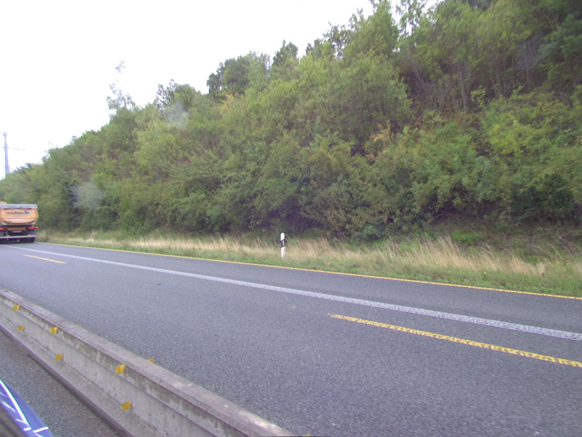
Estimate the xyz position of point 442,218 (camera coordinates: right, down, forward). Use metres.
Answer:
(5.38, -0.01, 12.77)

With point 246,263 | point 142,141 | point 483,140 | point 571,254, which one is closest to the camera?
point 571,254

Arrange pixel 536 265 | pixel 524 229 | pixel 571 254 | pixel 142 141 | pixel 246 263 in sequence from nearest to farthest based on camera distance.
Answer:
1. pixel 536 265
2. pixel 571 254
3. pixel 524 229
4. pixel 246 263
5. pixel 142 141

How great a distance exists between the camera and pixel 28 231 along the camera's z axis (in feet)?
90.0

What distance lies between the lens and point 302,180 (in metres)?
16.4

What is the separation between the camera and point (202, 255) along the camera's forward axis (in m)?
15.4

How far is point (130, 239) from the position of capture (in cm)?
2435

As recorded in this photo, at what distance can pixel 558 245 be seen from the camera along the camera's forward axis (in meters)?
9.79

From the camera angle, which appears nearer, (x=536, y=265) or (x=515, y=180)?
(x=536, y=265)

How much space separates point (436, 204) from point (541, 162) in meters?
3.29

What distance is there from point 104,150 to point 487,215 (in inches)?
1904

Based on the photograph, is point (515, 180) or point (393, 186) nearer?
point (515, 180)

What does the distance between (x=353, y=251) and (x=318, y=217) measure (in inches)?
91.1

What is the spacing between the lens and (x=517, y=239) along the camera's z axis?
10.6 meters

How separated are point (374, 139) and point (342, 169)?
7.49 feet

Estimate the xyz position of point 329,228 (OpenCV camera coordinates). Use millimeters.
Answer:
(1602, 423, 14952)

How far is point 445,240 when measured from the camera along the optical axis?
1182cm

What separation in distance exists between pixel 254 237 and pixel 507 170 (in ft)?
37.8

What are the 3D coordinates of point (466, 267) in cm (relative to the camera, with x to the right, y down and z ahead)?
(442, 120, 904)

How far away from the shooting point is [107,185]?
31574 millimetres

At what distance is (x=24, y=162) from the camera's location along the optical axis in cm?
7784

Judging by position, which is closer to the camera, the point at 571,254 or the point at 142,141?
the point at 571,254

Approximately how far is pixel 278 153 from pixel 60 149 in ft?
155
